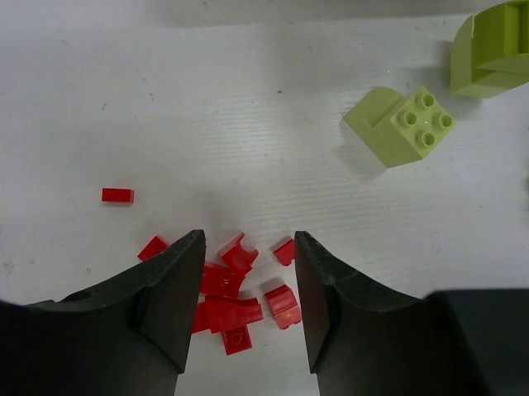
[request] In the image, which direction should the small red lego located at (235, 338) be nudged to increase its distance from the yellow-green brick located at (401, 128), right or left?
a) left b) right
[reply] a
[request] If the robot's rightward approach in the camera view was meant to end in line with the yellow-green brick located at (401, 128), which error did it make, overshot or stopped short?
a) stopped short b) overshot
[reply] a
